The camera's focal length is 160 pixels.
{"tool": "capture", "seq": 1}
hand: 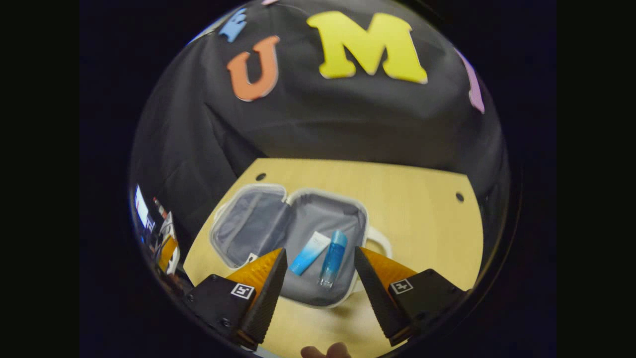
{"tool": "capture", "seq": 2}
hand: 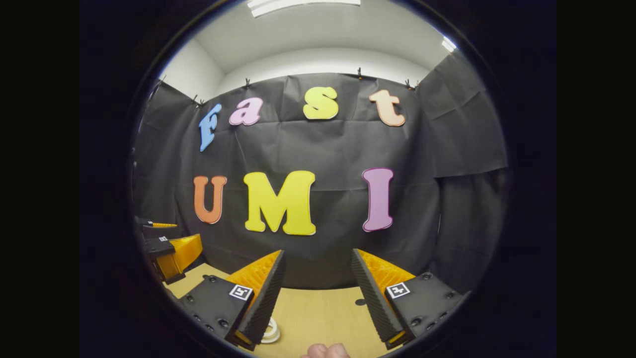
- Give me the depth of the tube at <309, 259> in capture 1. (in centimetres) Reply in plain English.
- 33.1 centimetres from the camera.
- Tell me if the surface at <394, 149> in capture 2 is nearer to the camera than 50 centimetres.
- No.
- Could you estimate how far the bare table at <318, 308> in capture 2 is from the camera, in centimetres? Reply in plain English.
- Around 56.7 centimetres.
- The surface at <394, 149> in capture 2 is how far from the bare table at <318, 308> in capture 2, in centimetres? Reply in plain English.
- Estimated: 93.2 centimetres.
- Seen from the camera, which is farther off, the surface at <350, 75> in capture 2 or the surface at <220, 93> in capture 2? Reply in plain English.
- The more distant is the surface at <220, 93> in capture 2.
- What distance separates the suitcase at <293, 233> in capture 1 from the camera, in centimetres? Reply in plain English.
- Looks like 39.7 centimetres.
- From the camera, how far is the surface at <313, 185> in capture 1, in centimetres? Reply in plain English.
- Estimated at 51.5 centimetres.
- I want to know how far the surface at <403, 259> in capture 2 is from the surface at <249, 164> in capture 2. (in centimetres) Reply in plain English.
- roughly 98.6 centimetres
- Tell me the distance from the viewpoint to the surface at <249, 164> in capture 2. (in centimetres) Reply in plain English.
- It's about 78.9 centimetres away.
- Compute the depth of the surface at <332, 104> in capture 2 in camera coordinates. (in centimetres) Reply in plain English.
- Somewhere near 76.5 centimetres.
